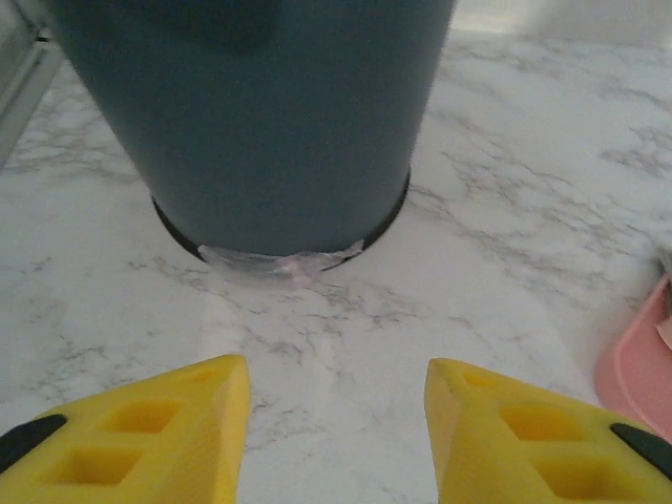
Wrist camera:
1. Estimate the camera's range to the point at (87, 219). Give it in centimeters. Leave out the unit.
34.5
2. Tell me the distance from the camera to the point at (310, 279). Give it in centimeters. Leave out the unit.
31.5
3. What's the additional depth of the point at (93, 82) compared with the point at (469, 398)? Give it in centimeters. Leave out the unit.
10.9
4. Give me the range from the camera to the point at (368, 64). Give it in centimeters. Leave out the unit.
16.5
5. Estimate how far from the lens the point at (555, 207) is. Give it in centimeters. Leave out the unit.
36.4
6. i need the depth for the point at (207, 396)
Give it in centimeters. Leave out the unit.
7.0
